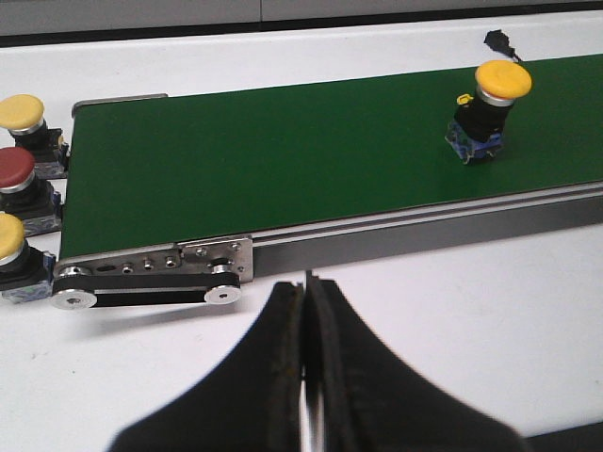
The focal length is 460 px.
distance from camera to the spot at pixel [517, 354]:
35.8 cm
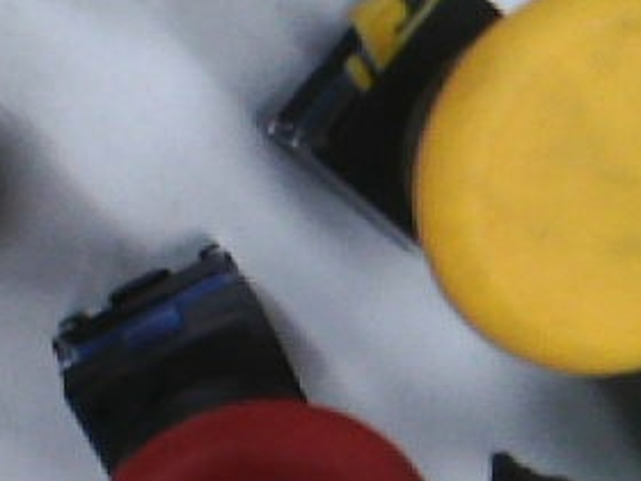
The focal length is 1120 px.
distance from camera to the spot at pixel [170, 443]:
10.8 cm
